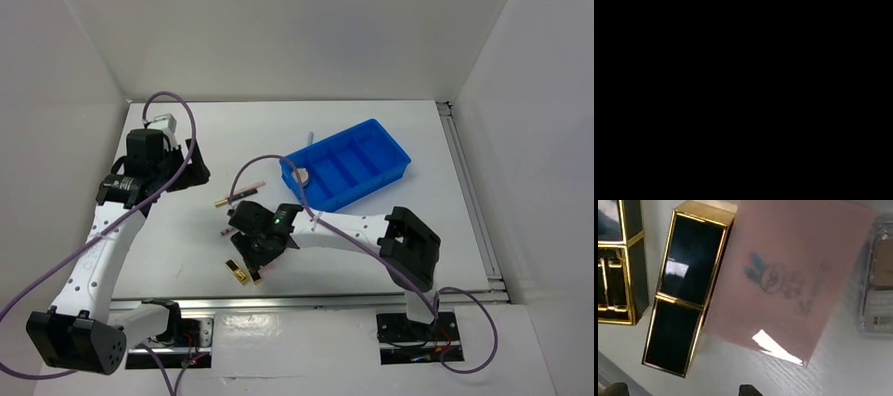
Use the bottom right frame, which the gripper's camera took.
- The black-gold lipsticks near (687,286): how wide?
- 2.3 cm
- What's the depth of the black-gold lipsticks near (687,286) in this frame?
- 17.0 cm
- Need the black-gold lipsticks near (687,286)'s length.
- 7.6 cm
